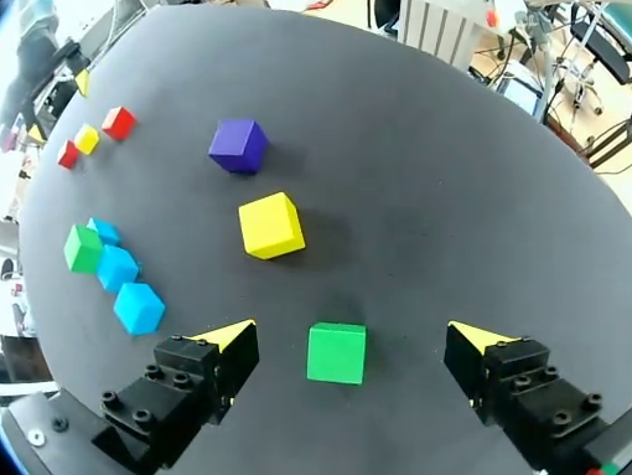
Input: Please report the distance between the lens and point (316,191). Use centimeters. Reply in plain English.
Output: About 18.4 cm from the camera.
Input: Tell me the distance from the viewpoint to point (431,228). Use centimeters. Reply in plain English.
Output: Looks like 16.3 cm.
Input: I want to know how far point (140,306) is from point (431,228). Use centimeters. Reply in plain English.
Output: It comes to 22.2 cm.
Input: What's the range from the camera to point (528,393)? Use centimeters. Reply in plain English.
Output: Its depth is about 4.1 cm.
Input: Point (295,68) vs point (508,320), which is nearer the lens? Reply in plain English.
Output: That's point (508,320).
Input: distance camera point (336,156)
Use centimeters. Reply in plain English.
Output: Its depth is about 18.6 cm.
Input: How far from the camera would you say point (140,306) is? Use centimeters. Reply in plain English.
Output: 16.3 cm from the camera.
